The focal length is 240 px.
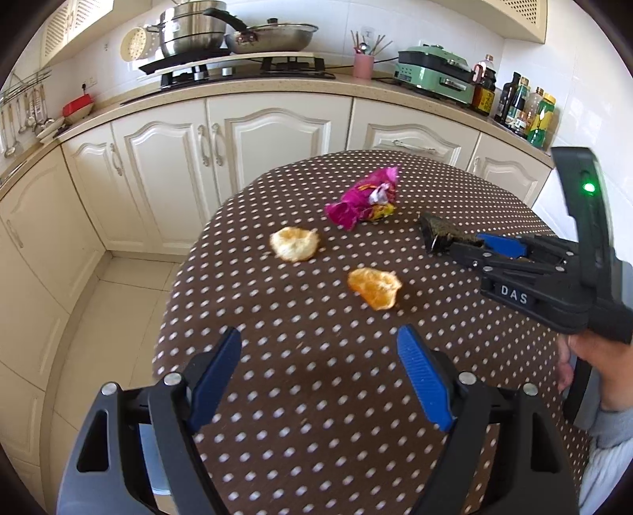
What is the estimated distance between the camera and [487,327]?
161 mm

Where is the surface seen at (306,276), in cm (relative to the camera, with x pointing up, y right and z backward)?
(-0.8, -0.9, -17.9)

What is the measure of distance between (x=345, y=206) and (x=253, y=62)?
0.93 m

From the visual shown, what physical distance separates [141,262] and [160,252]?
0.651ft

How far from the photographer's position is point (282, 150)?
2.135 ft

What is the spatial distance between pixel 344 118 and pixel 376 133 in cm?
9.8

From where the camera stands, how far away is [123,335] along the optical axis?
77.2 centimetres

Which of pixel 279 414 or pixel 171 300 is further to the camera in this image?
pixel 171 300

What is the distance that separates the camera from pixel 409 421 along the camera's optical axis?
0.11 m

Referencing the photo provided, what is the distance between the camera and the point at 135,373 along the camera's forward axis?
2.234ft

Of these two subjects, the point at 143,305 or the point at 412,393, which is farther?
the point at 143,305

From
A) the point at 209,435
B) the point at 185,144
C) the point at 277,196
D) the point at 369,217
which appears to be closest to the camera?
the point at 209,435

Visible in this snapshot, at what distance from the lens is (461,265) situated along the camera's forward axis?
0.20 meters

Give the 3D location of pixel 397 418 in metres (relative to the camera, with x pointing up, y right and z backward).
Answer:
(-0.087, 0.045, -0.114)

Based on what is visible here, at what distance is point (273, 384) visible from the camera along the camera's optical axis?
0.405ft

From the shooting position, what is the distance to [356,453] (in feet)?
0.33

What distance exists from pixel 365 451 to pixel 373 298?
3.92 inches

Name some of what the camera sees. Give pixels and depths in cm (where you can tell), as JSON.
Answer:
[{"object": "green appliance", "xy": [435, 75], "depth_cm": 53.1}, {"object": "pink snack wrapper", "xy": [364, 196], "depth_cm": 20.8}, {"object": "pale peel", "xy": [295, 244], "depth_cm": 18.8}, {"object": "orange peel", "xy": [374, 287], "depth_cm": 16.8}, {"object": "stove", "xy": [237, 71]}]
